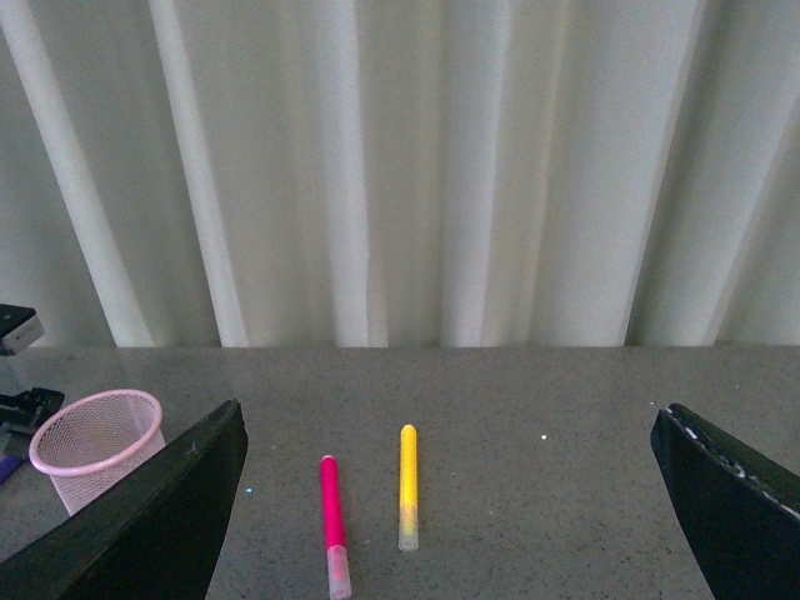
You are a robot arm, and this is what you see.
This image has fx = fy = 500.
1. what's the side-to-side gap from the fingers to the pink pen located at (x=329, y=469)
73 mm to the left, more or less.
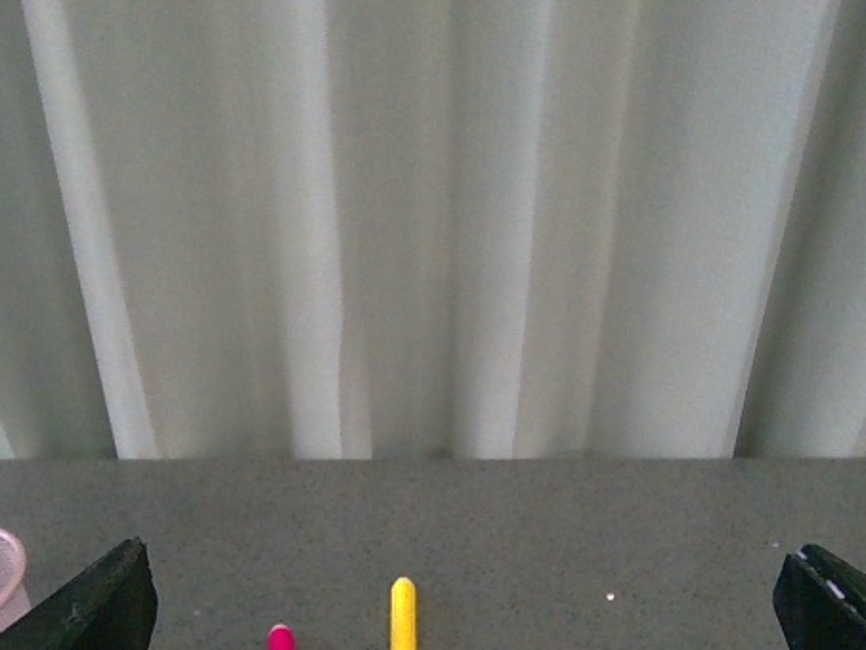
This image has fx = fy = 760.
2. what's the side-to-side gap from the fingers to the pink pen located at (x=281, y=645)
73 mm to the left, more or less.
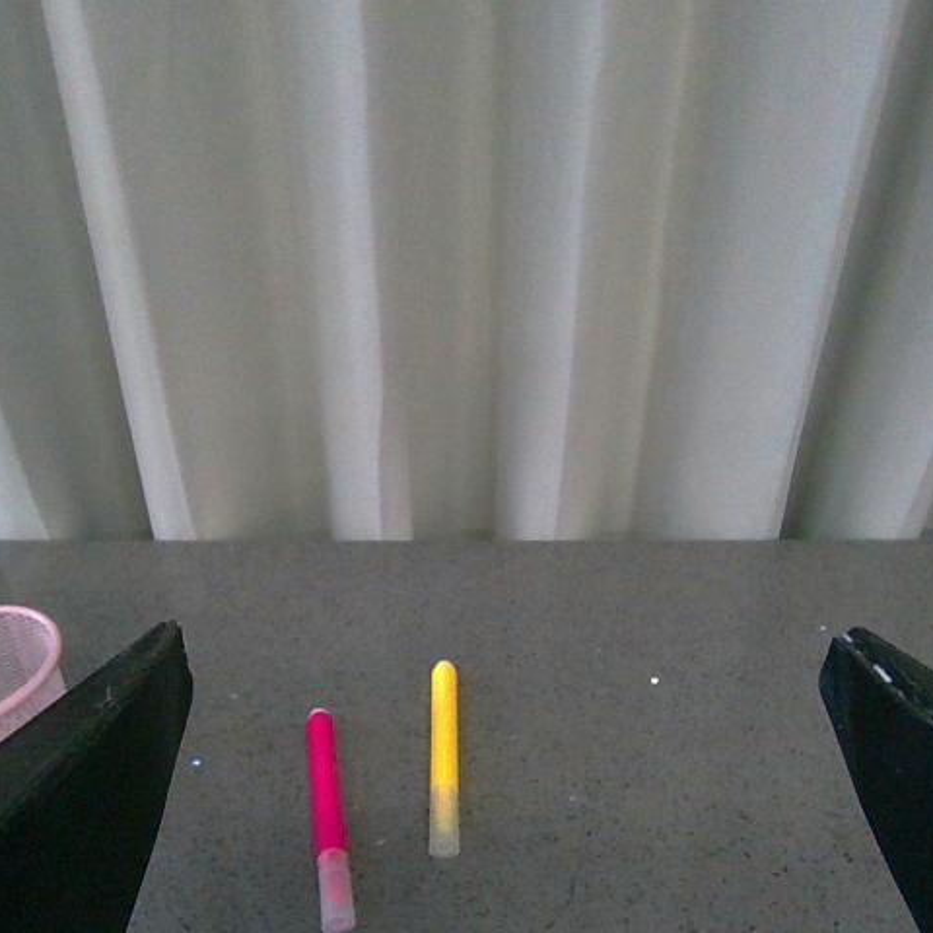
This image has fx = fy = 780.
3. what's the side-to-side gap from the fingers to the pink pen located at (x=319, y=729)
73 mm to the left, more or less.
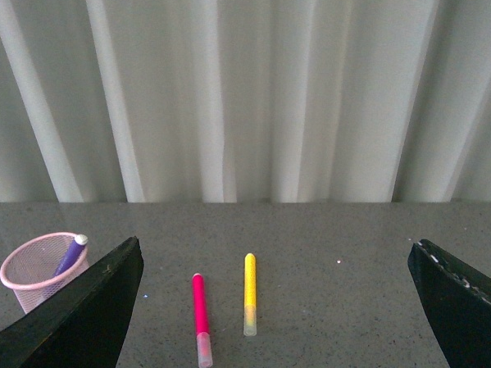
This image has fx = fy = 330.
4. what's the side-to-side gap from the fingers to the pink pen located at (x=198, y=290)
69 mm to the left, more or less.
